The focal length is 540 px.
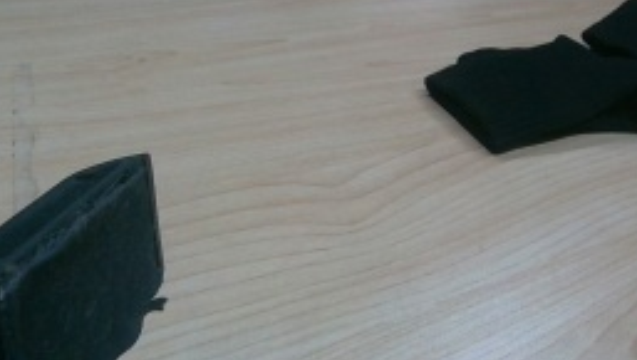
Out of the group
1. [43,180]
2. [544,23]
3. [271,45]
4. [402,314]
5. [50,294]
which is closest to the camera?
[50,294]

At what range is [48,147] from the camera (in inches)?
9.93

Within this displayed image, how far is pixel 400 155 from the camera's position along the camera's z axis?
0.836ft

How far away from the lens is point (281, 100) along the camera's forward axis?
0.295 meters

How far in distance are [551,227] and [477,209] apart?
0.101ft

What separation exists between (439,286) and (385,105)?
0.433 feet

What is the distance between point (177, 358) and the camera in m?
0.164

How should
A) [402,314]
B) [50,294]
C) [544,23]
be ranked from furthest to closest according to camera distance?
[544,23]
[402,314]
[50,294]

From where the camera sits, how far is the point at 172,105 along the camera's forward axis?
28.6 centimetres

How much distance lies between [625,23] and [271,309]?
308 millimetres

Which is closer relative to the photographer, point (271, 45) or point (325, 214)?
point (325, 214)

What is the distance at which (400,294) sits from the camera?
0.186m

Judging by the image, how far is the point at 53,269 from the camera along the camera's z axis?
66 millimetres

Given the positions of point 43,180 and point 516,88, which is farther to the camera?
point 516,88

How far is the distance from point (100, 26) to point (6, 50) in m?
0.061

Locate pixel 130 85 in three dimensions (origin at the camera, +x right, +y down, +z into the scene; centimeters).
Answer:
(-10.3, -5.2, 30.3)

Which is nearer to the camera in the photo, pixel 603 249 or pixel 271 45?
pixel 603 249

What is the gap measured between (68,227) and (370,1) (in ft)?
1.344

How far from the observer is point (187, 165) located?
0.244 meters

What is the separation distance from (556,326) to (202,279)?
0.121m

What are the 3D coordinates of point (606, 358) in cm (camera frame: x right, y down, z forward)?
(9.1, 5.7, 16.5)

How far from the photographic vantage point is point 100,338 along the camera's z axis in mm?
75

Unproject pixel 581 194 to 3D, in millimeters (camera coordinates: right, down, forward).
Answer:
(118, 7, 233)
